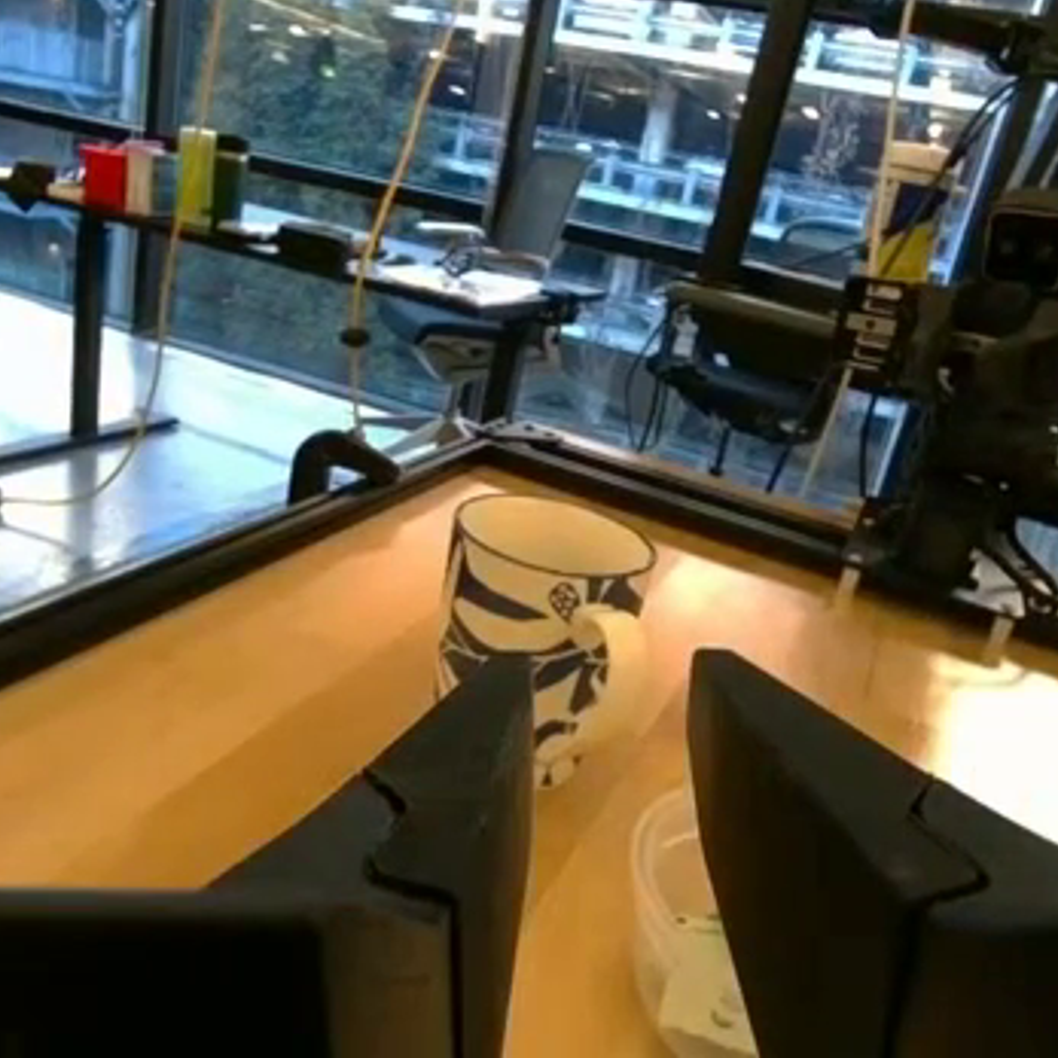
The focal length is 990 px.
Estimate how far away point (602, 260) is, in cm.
317.2
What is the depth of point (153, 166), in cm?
215.6
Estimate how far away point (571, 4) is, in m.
3.036
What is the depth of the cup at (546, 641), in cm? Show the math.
True size ~ 8.1 cm
Opposite edges: (444, 632), (644, 651)
Size in pixels = sqrt((644 - 444)**2 + (651 - 632)**2) = 201 px
Distance from the camera = focal length * true size / size in pixels = 990 * 8.1 / 201 = 39.9 cm
